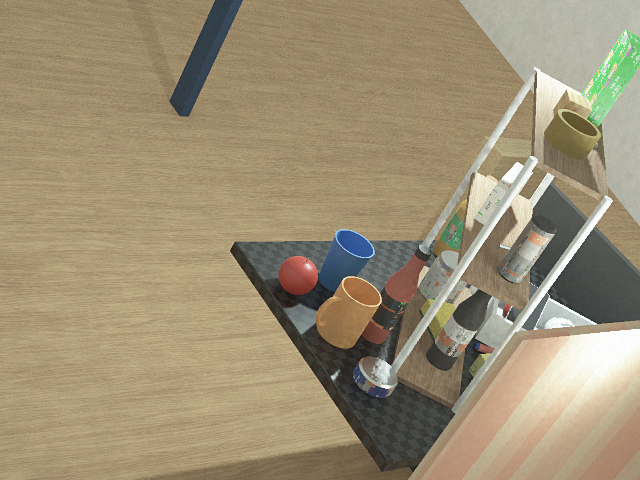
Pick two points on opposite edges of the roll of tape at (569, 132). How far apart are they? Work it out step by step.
True span ~ 8.7 cm
Opposite edges: (552, 121), (592, 147)
Span in the image = sqrt((592 - 552)**2 + (147 - 121)**2) = 48 px
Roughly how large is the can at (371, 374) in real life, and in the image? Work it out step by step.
True span ~ 8.4 cm
Opposite edges: (357, 365), (393, 389)
Span in the image = sqrt((393 - 357)**2 + (389 - 365)**2) = 43 px
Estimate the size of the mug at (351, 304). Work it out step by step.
True span ~ 14.2 cm
Opposite edges: (327, 341), (366, 282)
Span in the image = sqrt((366 - 327)**2 + (341 - 282)**2) = 71 px
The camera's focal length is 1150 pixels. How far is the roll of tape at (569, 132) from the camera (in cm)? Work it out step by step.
Distance = focal length * true span / span in the image = 1150 * 8.7 / 48 = 208.4 cm
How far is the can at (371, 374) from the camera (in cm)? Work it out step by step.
Distance = focal length * true span / span in the image = 1150 * 8.4 / 43 = 224.7 cm
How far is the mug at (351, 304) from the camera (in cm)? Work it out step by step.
Distance = focal length * true span / span in the image = 1150 * 14.2 / 71 = 230.0 cm
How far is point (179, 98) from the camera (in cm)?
429.1
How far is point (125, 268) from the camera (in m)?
3.418
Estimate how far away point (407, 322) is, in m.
2.445
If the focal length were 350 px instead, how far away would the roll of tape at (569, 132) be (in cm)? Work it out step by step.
Distance = focal length * true span / span in the image = 350 * 8.7 / 48 = 63.4 cm
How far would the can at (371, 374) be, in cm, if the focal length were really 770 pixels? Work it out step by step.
Distance = focal length * true span / span in the image = 770 * 8.4 / 43 = 150.4 cm
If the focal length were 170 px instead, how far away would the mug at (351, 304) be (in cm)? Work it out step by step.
Distance = focal length * true span / span in the image = 170 * 14.2 / 71 = 34.0 cm
